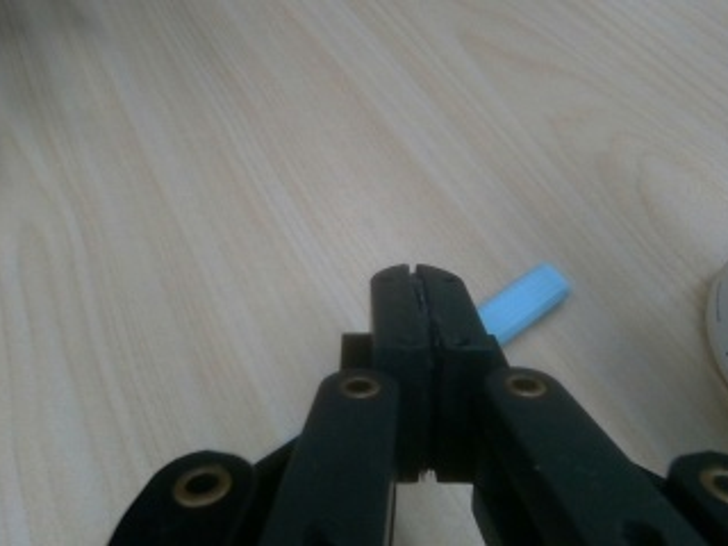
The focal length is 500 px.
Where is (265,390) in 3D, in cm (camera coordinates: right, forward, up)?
(-2.7, 13.3, -3.2)

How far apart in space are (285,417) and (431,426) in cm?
6.2

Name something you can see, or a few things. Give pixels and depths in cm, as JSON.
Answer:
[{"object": "blue strip", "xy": [528, 299], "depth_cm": 13.5}]

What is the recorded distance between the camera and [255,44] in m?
0.201

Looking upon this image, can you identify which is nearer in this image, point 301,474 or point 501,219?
point 301,474

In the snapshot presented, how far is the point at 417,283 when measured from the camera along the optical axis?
0.097 metres

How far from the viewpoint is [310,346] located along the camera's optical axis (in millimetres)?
139

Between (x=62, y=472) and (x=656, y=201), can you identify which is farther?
(x=656, y=201)

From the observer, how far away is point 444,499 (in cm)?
11.7

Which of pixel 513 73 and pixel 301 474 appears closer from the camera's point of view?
pixel 301 474

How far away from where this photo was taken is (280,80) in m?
0.191

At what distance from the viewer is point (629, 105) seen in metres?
0.180

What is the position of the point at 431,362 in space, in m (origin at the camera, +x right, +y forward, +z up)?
(0.011, 0.077, -0.014)

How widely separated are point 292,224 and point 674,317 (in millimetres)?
117

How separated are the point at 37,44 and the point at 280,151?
0.123 m

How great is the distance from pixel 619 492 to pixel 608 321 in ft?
0.327

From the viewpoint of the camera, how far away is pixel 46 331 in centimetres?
14.3

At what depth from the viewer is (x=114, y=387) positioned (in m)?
0.135
